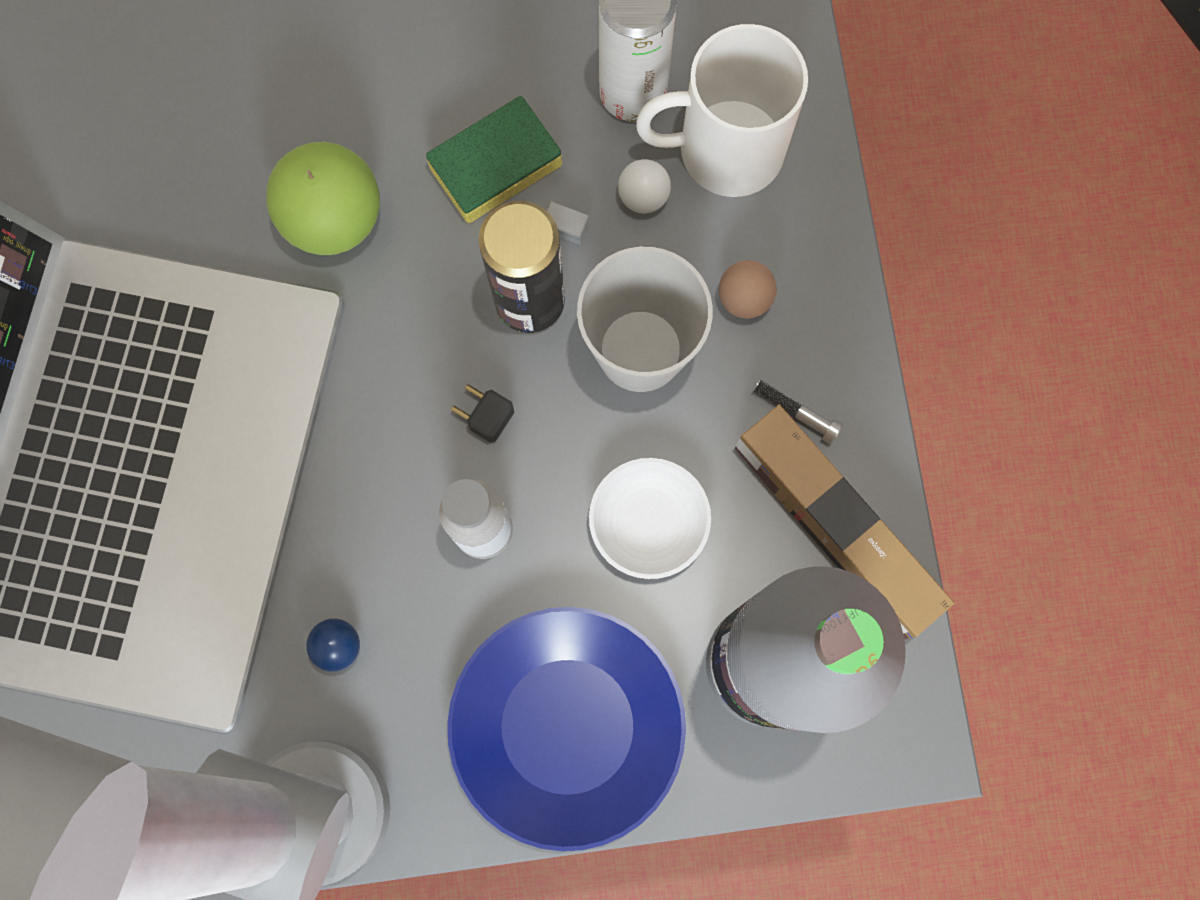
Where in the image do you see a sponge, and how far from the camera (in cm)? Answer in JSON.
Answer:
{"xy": [494, 159], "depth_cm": 95.2}

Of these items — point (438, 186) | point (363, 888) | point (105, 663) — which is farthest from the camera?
point (363, 888)

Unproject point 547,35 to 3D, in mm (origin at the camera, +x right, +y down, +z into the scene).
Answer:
(-42, -329, 1000)

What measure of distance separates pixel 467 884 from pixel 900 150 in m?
1.105

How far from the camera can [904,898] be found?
151.7cm

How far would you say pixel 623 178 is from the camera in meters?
0.942

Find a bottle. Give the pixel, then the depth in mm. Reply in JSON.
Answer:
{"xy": [476, 518], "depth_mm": 798}

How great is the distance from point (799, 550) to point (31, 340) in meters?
0.588

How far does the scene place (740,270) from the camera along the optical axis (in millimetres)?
918

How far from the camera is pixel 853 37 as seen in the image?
174.5cm

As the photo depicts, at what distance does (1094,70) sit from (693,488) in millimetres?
1166

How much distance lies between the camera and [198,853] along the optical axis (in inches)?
19.99

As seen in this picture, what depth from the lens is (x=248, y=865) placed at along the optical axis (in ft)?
1.959

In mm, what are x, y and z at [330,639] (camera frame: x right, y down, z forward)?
(-185, 130, 869)

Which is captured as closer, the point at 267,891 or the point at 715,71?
the point at 267,891

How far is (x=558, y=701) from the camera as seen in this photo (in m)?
0.892

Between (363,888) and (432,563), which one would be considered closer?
(432,563)

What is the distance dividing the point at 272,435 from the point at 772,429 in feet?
1.190

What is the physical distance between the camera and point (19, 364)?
3.049ft
